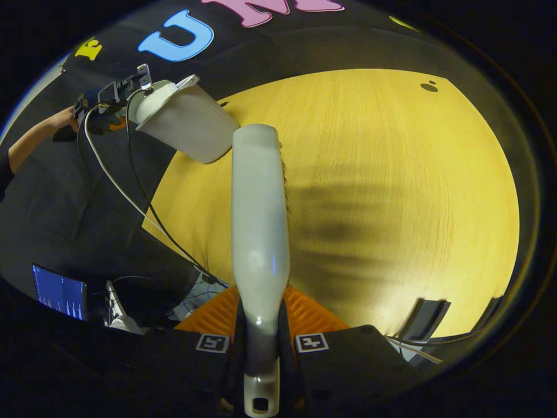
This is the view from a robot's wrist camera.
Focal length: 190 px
(1) Along the viewing direction, how far away is the spot at 187,293, in cm?
Solution: It's roughly 127.1 centimeters from the lens.
(2) How far are the spot at 142,202 and the spot at 260,332 from each other, in cm?
Solution: roughly 108.7 centimeters
(3) Say the depth of the spot at 223,117. Measure in cm.
Solution: Approximately 39.4 centimeters.
(4) From where the camera is, is the spot at 288,131 the more distant one compared to the spot at 364,142?
Solution: Yes.
(5) Where along the depth axis is the spot at 142,202, counting from the camera, in cm?
Solution: I'd say 85.2 centimeters.
(6) Camera-wise, the spot at 260,332 or the spot at 140,256, which is closer?
Solution: The spot at 260,332, I think.
